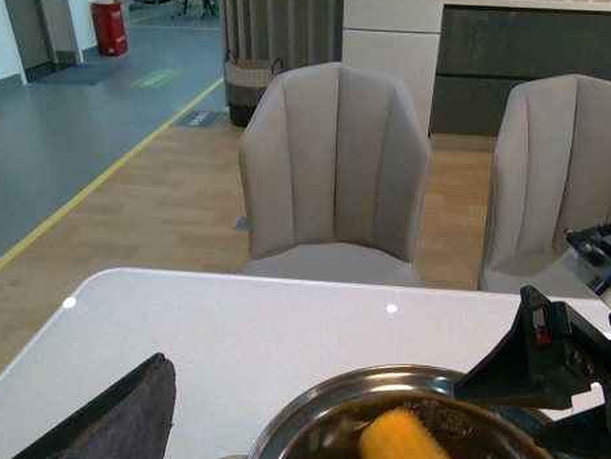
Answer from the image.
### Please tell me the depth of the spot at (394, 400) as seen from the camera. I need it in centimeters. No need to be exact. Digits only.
40

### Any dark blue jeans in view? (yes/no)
No

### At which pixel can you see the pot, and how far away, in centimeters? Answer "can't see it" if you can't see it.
(302, 404), 38 cm

